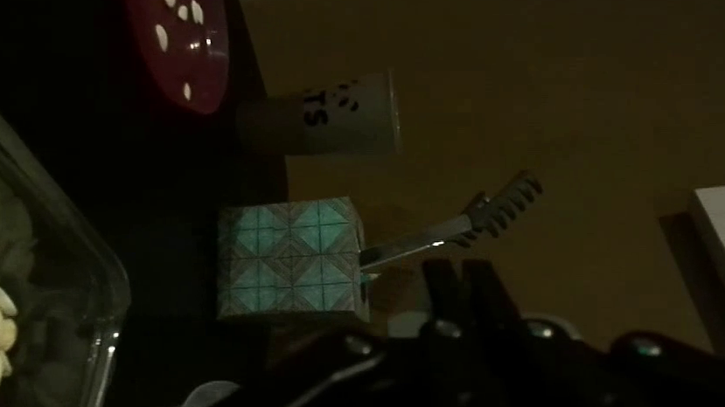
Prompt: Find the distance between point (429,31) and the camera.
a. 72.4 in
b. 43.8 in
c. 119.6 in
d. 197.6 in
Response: b

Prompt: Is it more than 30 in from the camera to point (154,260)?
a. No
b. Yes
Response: a

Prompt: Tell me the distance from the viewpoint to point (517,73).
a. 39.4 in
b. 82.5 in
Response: a

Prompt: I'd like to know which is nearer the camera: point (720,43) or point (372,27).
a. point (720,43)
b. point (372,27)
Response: a

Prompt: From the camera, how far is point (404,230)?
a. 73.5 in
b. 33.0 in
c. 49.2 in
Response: b

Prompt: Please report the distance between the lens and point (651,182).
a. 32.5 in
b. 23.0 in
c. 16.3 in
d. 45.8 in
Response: a

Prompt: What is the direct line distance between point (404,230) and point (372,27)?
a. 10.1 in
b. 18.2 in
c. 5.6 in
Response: b

